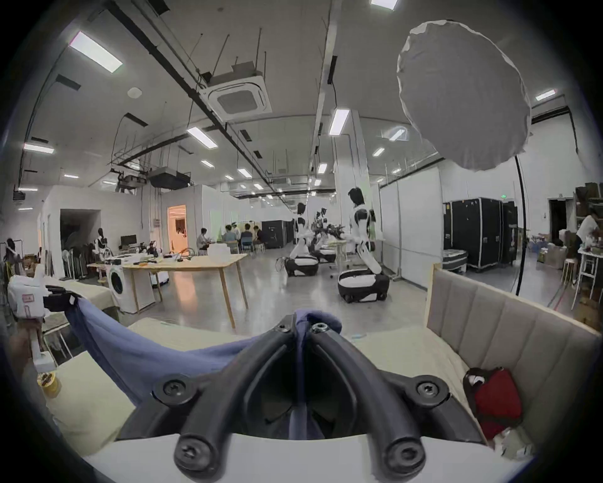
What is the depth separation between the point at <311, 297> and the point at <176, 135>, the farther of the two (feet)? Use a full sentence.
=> With the point at <311, 297> set to zero depth, the point at <176, 135> sits at 6.8 feet.
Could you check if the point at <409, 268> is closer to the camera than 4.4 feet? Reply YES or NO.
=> NO.
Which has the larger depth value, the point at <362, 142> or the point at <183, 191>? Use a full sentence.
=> Comparing the point at <362, 142> with the point at <183, 191>, the object at greater depth is the point at <183, 191>.
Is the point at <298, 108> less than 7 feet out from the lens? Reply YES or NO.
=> NO.
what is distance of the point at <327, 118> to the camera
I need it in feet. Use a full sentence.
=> The z-distance from the camera to the point at <327, 118> is 17.9 feet.
